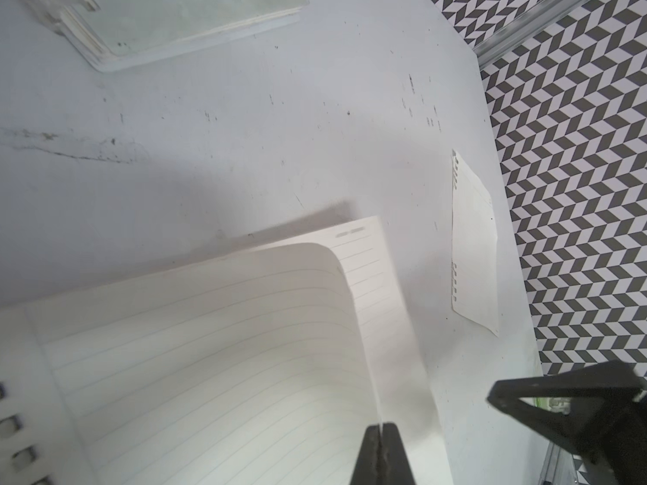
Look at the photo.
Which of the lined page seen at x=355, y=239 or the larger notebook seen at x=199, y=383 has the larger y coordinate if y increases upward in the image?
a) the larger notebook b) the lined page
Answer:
b)
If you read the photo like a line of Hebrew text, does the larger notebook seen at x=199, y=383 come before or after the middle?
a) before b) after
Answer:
b)
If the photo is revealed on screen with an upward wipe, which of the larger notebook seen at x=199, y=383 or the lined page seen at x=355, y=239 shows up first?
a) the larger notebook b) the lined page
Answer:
a)
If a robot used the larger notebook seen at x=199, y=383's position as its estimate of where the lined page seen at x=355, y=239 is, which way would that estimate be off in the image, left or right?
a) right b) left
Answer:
b)
